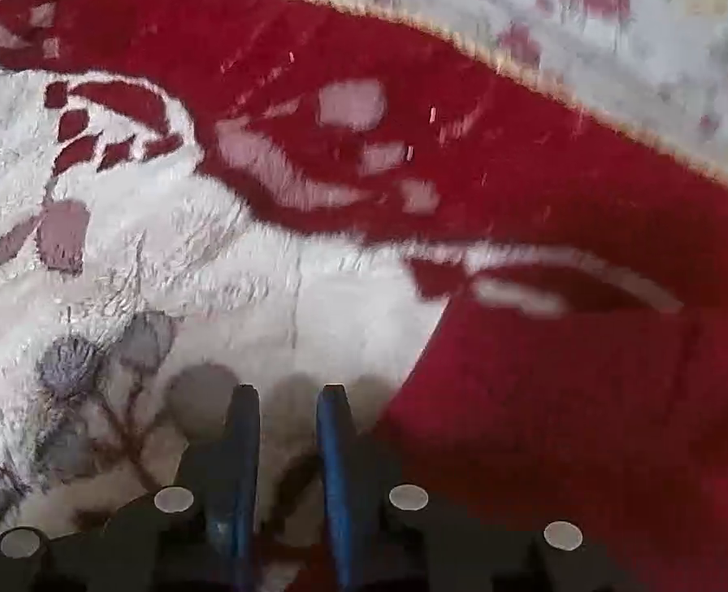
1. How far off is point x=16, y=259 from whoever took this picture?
roughly 191 mm
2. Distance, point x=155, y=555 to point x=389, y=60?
roughly 209 mm
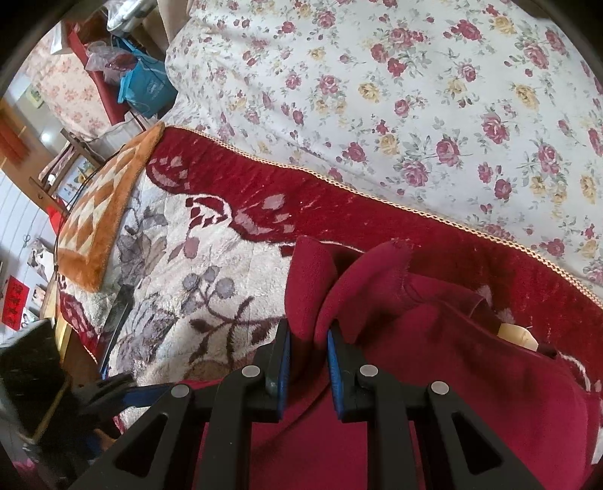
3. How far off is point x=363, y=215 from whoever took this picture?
roughly 254 mm
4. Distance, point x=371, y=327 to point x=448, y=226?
roughly 153 mm
